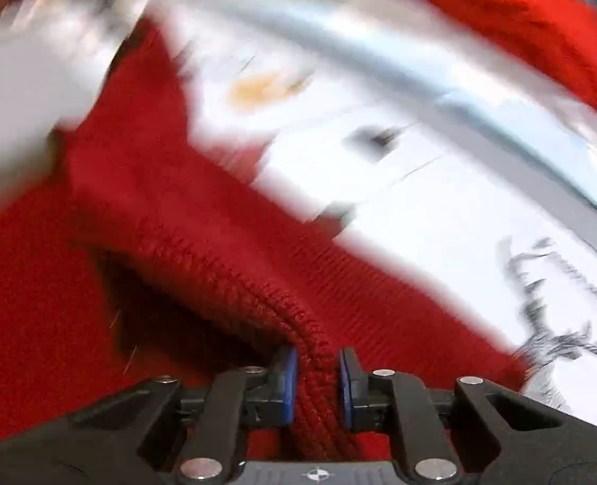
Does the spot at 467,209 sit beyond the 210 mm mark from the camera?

Yes.

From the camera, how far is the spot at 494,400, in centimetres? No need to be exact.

Around 8 cm.

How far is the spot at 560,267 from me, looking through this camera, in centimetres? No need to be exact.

Around 38 cm.

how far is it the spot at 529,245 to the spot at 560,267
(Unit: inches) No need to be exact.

Around 2 in.

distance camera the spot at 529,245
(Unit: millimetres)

Around 394 mm.

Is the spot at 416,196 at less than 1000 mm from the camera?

Yes.

